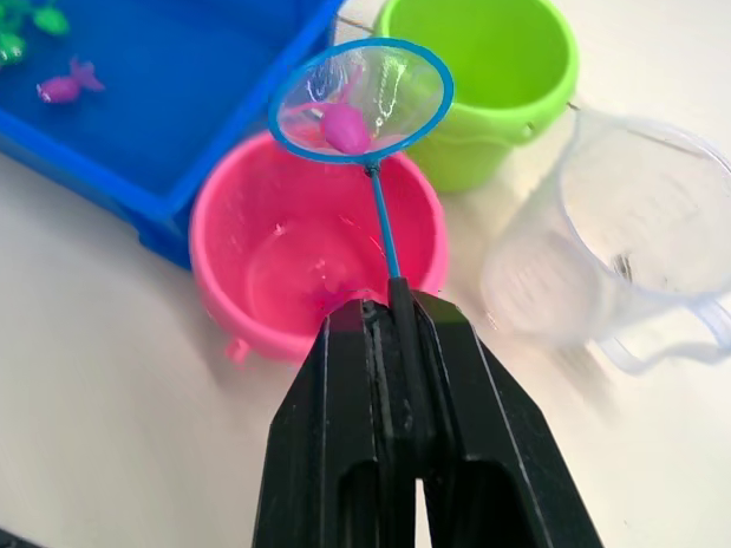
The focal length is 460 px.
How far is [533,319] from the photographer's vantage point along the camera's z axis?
25.2 centimetres

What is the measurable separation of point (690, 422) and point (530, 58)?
0.753 ft

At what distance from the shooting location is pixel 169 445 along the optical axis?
0.772 ft

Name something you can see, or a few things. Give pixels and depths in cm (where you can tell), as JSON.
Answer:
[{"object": "pink fish", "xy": [343, 129], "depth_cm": 18.2}, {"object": "net", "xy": [360, 100]}]

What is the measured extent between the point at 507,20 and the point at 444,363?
0.882 feet

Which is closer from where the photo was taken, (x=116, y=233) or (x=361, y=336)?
(x=361, y=336)

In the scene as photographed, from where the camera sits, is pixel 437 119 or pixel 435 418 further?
pixel 437 119

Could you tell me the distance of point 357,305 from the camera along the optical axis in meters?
0.08

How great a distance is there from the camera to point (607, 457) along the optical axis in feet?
0.83

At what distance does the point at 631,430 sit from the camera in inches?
10.28

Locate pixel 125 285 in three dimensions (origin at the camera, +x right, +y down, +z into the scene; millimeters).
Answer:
(-139, 6, 265)

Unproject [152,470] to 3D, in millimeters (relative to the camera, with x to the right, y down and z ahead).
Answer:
(-106, 98, 229)

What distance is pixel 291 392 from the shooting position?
0.218 feet

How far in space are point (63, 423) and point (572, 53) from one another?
1.072ft

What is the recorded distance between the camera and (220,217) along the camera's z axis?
0.20 m

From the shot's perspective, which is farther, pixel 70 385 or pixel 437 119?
pixel 70 385

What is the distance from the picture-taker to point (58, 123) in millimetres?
279

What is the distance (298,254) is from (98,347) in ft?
0.40
